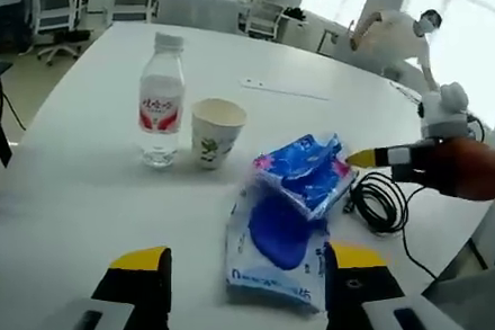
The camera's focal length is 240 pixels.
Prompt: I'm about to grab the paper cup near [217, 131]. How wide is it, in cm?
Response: Something like 6.2 cm.

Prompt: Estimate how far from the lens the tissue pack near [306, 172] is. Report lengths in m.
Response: Its depth is about 0.284 m.

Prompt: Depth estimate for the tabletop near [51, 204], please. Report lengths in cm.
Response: Around 20.3 cm.

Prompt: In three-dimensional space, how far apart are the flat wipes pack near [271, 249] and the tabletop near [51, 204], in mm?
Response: It comes to 266 mm.

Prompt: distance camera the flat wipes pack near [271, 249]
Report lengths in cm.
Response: 24.2 cm, roughly.

